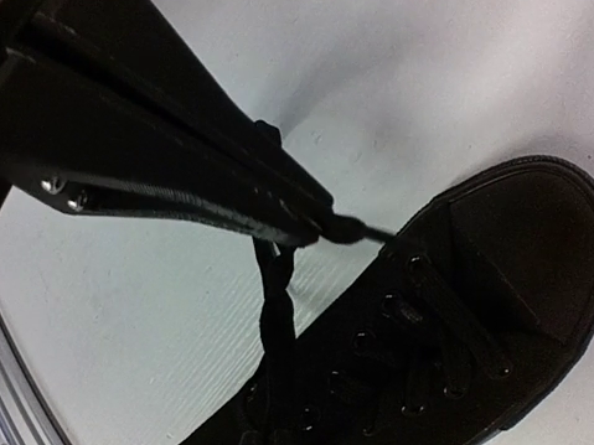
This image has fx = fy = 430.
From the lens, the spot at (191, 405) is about 22.4 centimetres away.
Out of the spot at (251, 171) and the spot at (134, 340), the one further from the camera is the spot at (134, 340).
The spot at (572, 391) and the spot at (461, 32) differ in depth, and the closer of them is the spot at (572, 391).
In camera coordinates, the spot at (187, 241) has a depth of 23.9 centimetres.
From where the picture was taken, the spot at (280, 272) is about 20.0 centimetres away.
